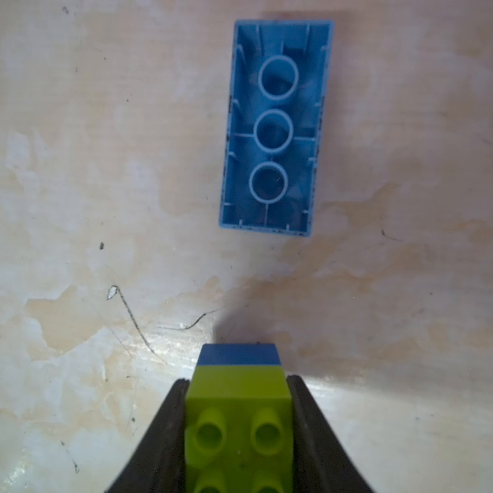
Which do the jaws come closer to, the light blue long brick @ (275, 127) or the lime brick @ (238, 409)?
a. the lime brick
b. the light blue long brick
a

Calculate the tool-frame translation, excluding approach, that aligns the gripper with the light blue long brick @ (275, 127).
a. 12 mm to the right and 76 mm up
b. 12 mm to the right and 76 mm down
a

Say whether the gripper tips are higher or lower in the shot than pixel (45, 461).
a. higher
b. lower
a

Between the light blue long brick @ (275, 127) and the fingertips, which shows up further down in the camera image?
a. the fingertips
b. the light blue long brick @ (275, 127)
a

